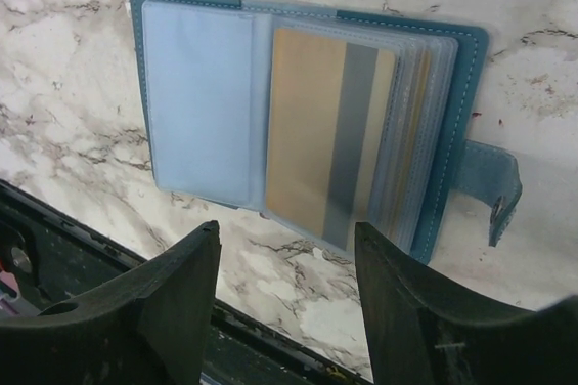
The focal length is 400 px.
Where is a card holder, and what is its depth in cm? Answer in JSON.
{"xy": [209, 60], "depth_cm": 17.6}
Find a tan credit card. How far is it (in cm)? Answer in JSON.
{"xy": [331, 84], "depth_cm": 15.0}
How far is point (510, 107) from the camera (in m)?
0.144
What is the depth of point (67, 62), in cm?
25.5
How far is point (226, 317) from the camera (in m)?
0.279
